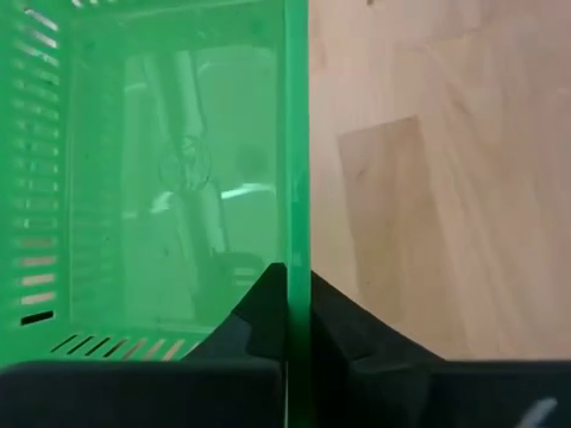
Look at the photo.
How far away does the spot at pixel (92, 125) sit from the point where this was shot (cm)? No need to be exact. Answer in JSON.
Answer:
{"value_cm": 17}
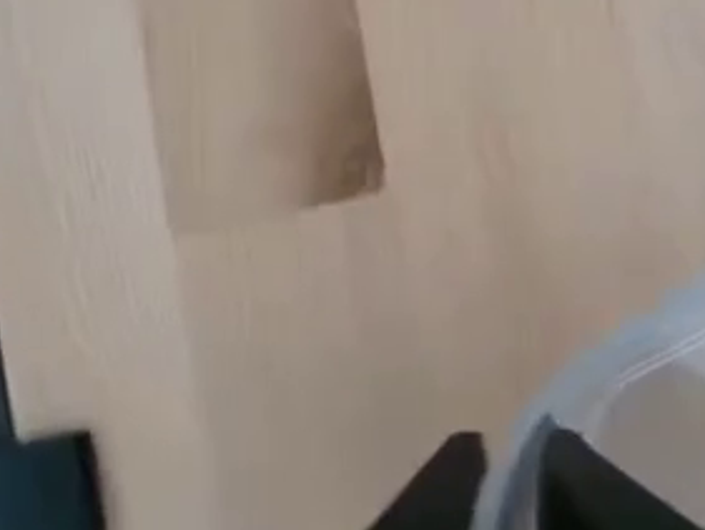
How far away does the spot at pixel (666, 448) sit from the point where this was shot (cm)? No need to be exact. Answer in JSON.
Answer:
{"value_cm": 14}
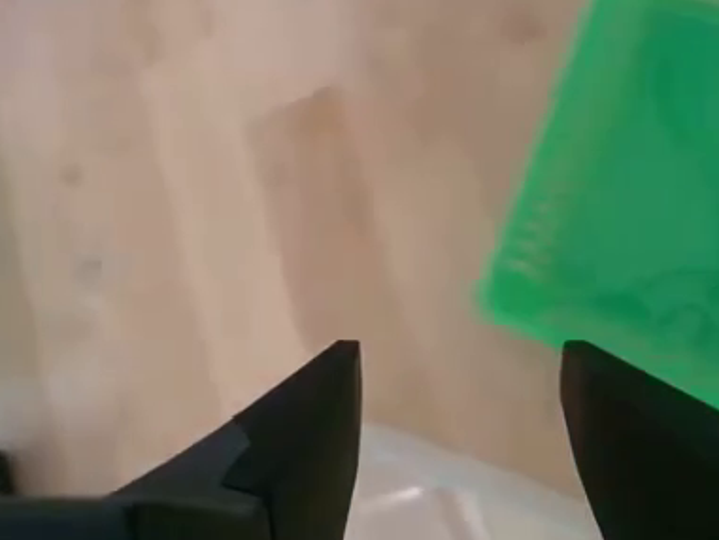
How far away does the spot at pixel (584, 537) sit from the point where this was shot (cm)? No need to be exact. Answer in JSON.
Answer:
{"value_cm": 22}
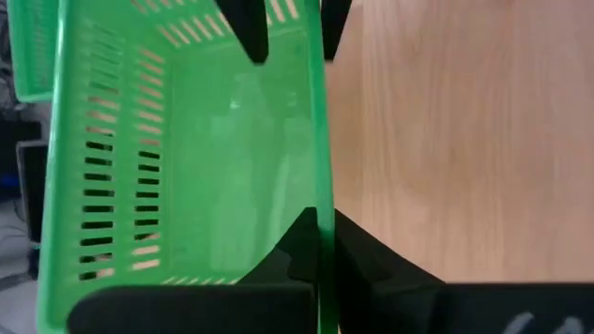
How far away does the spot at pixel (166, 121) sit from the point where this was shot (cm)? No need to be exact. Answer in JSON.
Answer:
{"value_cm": 19}
